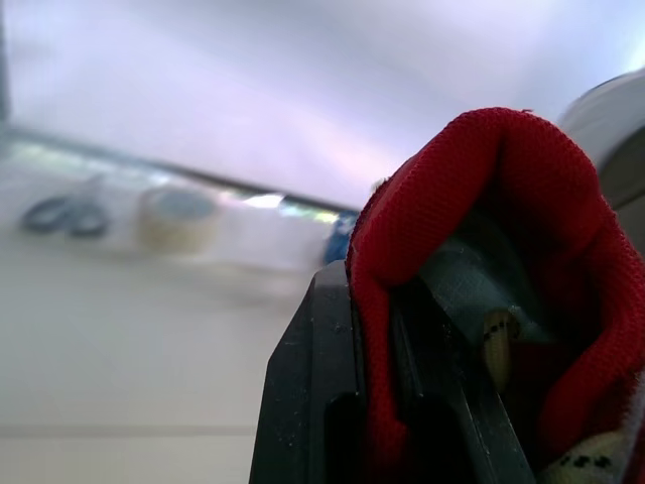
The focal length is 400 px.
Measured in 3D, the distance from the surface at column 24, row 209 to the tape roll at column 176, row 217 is 160 millimeters.
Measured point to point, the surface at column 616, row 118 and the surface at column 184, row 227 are 416 millimeters apart.
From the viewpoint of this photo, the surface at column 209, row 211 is 476 millimeters away.
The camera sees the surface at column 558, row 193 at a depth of 62 millimeters.
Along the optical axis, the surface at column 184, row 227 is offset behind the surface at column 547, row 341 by 399 millimeters.
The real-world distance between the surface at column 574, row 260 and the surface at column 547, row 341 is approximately 16 millimeters.
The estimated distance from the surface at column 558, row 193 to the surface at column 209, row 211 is 449 millimeters.
